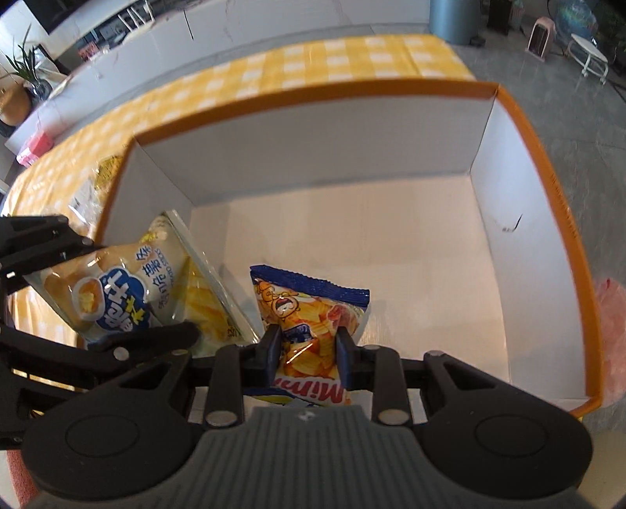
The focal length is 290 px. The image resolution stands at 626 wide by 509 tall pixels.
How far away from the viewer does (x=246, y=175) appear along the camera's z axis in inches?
9.78

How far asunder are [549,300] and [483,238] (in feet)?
0.34

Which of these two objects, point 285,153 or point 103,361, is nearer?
point 103,361

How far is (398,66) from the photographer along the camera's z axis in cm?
32.1

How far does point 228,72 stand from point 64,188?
363mm

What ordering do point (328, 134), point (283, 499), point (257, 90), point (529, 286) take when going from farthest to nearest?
point (257, 90), point (328, 134), point (529, 286), point (283, 499)

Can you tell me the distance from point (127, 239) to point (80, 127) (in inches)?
72.62

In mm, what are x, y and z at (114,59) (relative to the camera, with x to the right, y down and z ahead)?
(-1036, -1090, 1012)

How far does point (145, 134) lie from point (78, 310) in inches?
5.75

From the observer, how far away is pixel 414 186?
0.822 feet

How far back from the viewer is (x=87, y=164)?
390mm

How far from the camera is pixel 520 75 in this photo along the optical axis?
2.648ft

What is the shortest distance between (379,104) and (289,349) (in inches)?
6.51

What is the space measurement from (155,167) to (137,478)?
0.819 feet

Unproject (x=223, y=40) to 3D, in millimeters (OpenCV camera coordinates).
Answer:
(-410, -1085, 1080)

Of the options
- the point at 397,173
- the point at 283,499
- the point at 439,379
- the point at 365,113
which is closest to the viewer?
the point at 283,499

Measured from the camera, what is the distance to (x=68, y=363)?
0.09 meters

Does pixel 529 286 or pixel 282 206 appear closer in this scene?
pixel 529 286

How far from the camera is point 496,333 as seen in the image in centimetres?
19.5

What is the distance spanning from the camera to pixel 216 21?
3.190ft

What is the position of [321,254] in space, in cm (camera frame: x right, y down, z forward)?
(1.1, -0.8, 24.8)

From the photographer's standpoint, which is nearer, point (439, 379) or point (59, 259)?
point (439, 379)

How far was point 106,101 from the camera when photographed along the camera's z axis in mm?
1238
